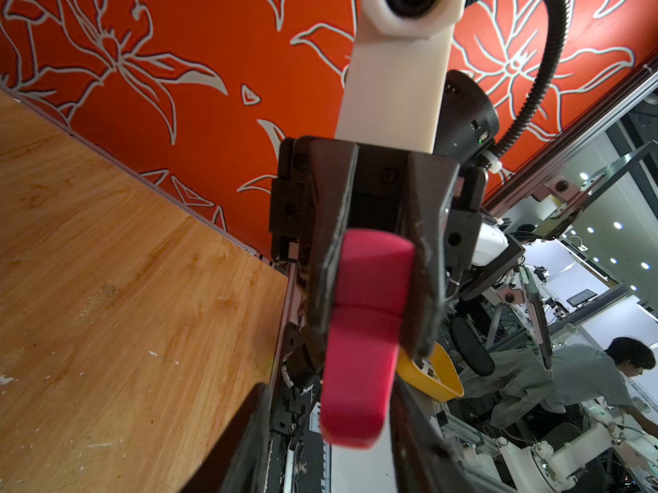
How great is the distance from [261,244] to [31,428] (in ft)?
1.683

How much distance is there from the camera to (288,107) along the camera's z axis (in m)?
0.568

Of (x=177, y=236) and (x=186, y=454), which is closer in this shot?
(x=186, y=454)

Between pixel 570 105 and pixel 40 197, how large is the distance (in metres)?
0.969

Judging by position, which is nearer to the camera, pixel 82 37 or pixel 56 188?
pixel 56 188

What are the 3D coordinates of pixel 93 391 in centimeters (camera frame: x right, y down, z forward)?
(-26.4, 15.2, 31.3)

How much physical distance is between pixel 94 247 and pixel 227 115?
33.6 cm

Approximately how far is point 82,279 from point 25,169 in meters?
0.202

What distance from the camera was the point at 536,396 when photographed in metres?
2.003

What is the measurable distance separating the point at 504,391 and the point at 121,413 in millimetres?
2664

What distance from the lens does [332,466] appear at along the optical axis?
45.2 cm

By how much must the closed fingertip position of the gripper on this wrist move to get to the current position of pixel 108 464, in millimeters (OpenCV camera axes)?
(-225, 160, 191)

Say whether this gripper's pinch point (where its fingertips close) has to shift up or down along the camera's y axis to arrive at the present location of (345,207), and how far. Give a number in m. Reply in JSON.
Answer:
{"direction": "up", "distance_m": 0.059}

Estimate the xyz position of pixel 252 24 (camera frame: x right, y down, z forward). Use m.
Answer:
(-0.140, -0.383, 0.496)

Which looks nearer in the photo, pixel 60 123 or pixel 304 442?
pixel 304 442

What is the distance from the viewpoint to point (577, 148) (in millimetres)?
587

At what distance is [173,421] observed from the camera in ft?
1.139

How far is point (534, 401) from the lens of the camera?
2.009 metres

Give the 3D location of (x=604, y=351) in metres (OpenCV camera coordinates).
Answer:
(2.079, 0.741, 2.099)

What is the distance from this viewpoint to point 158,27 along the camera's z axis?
19.62 inches

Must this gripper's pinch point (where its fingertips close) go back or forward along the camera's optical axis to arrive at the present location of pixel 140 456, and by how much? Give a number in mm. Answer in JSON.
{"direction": "forward", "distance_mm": 210}

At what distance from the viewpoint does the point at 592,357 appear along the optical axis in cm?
202.8

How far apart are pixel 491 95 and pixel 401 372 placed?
0.637 m

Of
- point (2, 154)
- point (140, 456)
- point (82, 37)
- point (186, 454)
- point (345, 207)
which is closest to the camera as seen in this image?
point (345, 207)

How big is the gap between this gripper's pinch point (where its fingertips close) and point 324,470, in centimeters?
44.0

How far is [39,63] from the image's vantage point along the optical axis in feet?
1.721

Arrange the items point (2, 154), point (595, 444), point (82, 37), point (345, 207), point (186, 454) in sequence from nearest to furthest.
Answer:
point (345, 207)
point (186, 454)
point (2, 154)
point (82, 37)
point (595, 444)
